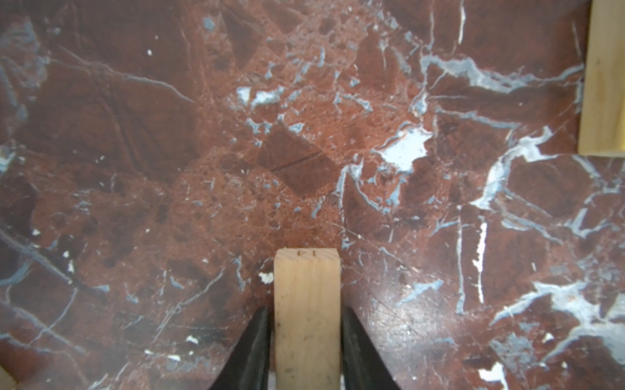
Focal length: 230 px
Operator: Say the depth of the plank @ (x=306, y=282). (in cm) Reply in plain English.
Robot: In this image, the depth of the plank @ (x=306, y=282) is roughly 8.3 centimeters.
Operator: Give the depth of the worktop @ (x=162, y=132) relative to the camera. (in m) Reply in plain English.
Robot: The range from the camera to the worktop @ (x=162, y=132) is 0.094 meters.
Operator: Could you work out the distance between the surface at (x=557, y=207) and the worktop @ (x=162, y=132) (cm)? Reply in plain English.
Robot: Taking depth into account, the surface at (x=557, y=207) and the worktop @ (x=162, y=132) are 17.1 centimeters apart.
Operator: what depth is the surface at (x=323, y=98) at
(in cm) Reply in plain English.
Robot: In camera coordinates, the surface at (x=323, y=98) has a depth of 9.4 centimeters.
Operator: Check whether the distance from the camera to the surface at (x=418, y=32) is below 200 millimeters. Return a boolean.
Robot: True
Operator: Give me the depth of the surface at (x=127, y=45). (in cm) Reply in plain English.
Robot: The z-distance from the camera to the surface at (x=127, y=45) is 9.2 centimeters.
